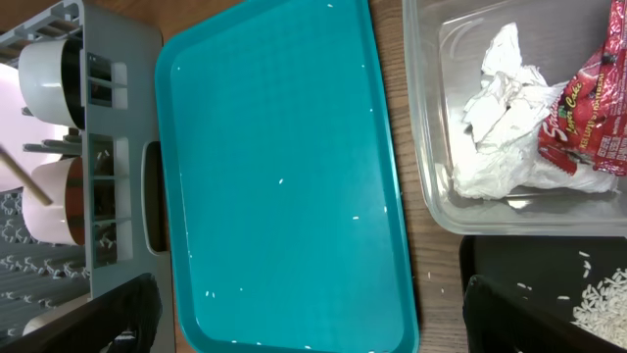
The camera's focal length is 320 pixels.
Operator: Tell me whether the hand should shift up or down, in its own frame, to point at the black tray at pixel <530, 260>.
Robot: Down.
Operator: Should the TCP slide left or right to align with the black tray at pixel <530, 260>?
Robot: Right.
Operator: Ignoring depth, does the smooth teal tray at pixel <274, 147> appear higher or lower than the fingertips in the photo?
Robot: Higher.
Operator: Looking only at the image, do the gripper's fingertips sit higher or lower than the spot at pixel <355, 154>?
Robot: Lower.
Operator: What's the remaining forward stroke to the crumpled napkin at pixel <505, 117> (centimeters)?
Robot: 14.4 centimeters.
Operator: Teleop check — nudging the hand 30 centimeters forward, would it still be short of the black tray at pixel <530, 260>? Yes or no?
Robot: No.
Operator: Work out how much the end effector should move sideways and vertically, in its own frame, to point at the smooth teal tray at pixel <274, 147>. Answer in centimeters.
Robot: Left: 4.3 centimeters, then down: 5.1 centimeters.
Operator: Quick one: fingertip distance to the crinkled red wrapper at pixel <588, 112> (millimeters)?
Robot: 228 millimeters.
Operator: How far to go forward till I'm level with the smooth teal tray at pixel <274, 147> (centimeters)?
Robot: 27.1 centimeters.
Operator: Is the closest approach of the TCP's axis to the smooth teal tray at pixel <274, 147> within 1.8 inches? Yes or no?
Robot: No.
